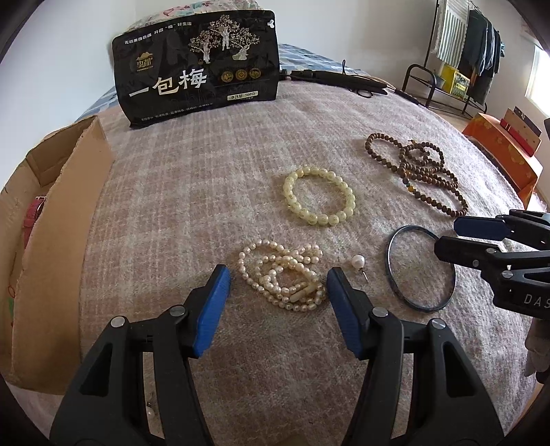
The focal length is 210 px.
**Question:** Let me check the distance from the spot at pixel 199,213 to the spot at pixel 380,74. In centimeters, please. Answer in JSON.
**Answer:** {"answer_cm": 216.4}

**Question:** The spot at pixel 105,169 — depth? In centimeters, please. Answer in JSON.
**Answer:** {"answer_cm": 16.8}

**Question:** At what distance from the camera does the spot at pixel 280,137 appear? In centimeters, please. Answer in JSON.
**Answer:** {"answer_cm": 21.5}

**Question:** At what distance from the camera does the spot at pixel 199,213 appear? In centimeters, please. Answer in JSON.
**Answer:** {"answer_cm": 14.8}

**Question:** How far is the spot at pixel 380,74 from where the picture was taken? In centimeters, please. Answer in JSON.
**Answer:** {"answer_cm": 149.1}

